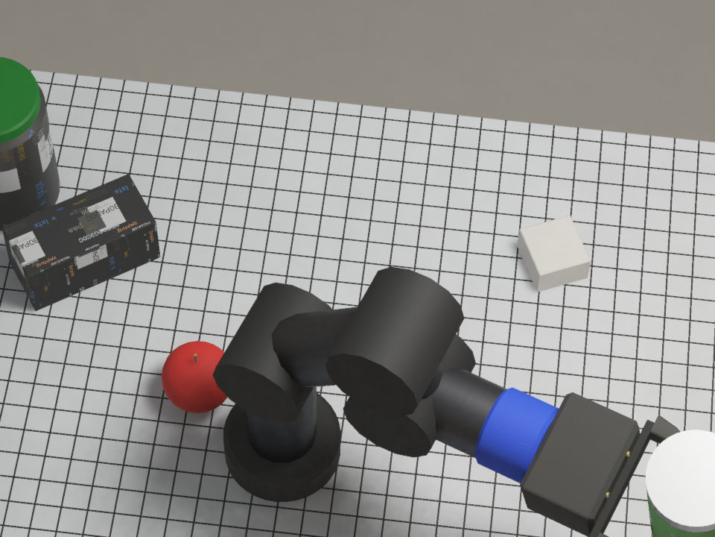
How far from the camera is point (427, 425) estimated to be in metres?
1.665

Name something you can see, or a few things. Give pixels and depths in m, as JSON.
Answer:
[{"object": "box", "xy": [82, 242], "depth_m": 1.910}]

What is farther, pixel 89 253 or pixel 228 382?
pixel 89 253

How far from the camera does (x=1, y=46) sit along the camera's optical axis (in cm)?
312.3

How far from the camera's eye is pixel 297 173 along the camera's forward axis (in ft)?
6.624

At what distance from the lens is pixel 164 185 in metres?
2.011

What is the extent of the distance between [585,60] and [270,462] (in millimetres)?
1419

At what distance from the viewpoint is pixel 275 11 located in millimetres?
3161

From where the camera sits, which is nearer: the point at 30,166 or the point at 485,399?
the point at 485,399

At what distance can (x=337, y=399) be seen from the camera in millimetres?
1903

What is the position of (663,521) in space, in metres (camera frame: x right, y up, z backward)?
(0.210, -0.173, -1.549)

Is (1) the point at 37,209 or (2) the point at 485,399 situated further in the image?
(1) the point at 37,209

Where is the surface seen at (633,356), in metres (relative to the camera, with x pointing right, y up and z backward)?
(0.235, -0.075, -1.928)

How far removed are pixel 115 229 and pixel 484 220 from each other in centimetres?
32.8

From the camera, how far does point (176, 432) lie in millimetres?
1885

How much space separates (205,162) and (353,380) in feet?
1.512

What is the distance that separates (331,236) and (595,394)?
0.893ft

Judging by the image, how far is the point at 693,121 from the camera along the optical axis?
3.074 metres
